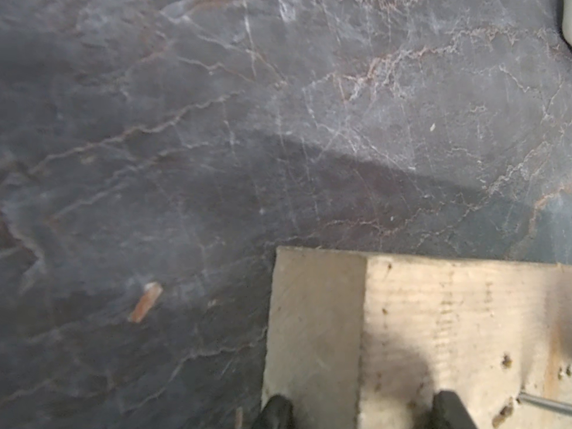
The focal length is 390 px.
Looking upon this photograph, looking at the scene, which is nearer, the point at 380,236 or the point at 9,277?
the point at 9,277

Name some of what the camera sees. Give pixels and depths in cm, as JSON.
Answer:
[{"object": "block", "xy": [461, 305], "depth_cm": 9.9}]

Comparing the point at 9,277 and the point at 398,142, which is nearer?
the point at 9,277

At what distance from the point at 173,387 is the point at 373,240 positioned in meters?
0.07

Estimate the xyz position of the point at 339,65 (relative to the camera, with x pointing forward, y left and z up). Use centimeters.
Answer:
(12.9, -1.9, 4.7)

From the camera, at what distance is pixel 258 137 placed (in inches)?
4.45

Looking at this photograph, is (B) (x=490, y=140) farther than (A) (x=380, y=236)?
Yes

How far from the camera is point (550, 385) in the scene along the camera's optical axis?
12.7cm

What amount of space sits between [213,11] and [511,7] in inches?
7.00

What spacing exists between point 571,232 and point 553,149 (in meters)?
0.06

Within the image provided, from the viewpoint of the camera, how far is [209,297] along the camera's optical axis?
10.6 centimetres

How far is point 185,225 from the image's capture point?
10.3 centimetres

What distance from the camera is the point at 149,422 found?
0.10m

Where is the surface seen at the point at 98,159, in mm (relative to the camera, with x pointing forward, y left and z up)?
(93, 39, 11)

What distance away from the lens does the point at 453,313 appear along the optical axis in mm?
98

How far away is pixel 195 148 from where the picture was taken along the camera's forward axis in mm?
104

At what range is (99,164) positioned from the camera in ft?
0.31
